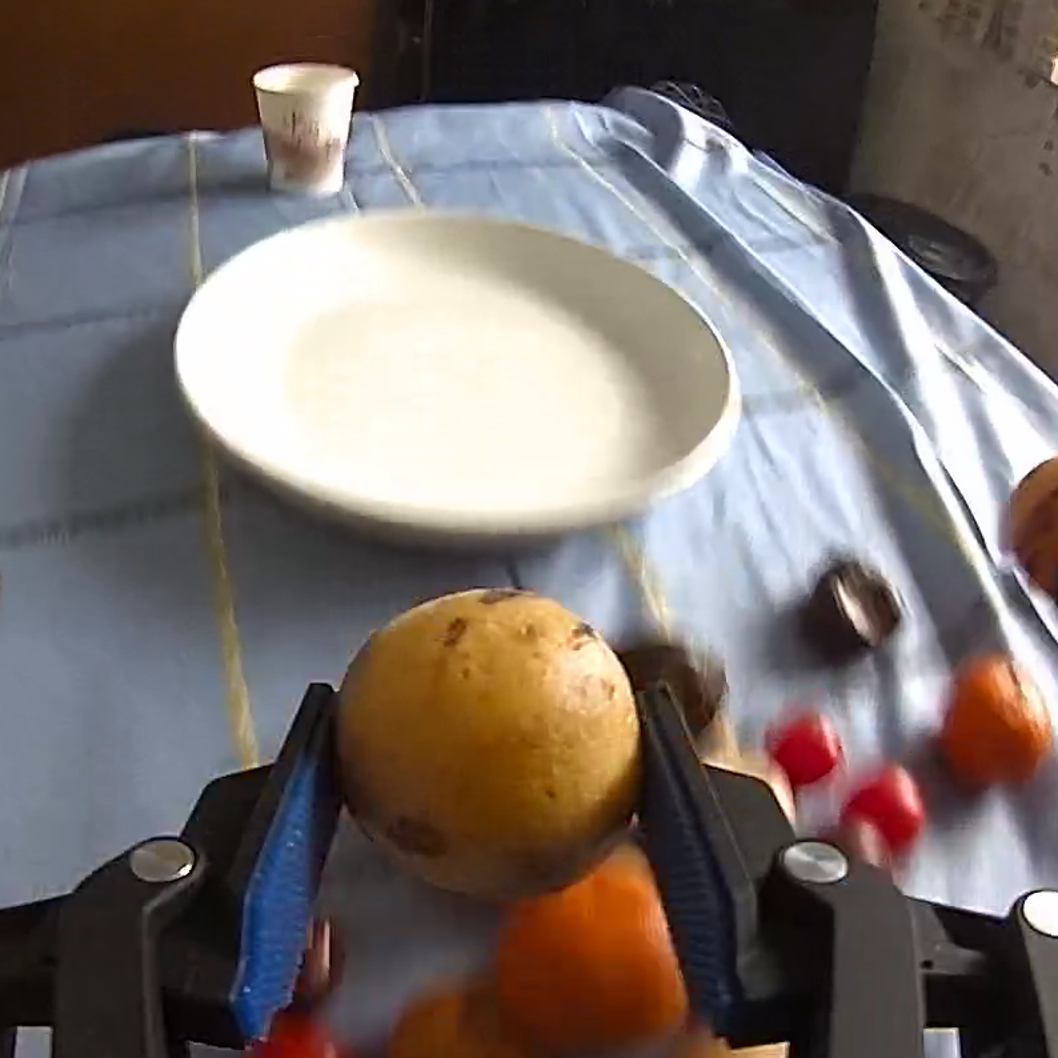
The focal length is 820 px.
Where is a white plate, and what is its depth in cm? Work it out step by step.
Location: (427, 375)
Opposite edges: (175, 354), (738, 403)
Size in the image = √((738 − 175)² + (403 − 354)²) = 565 px
Physical size ≈ 24.7 cm
Distance = focal length × physical size / size in the image = 820 × 24.7 / 565 = 35.8 cm
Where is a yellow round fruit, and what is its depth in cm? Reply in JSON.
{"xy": [485, 724], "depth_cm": 9.8}
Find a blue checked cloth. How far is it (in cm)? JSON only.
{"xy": [12, 766], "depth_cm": 22.8}
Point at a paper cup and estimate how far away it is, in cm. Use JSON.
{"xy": [308, 99], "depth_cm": 49.2}
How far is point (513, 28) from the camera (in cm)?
120.0
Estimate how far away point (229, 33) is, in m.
1.121
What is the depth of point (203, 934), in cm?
7.0
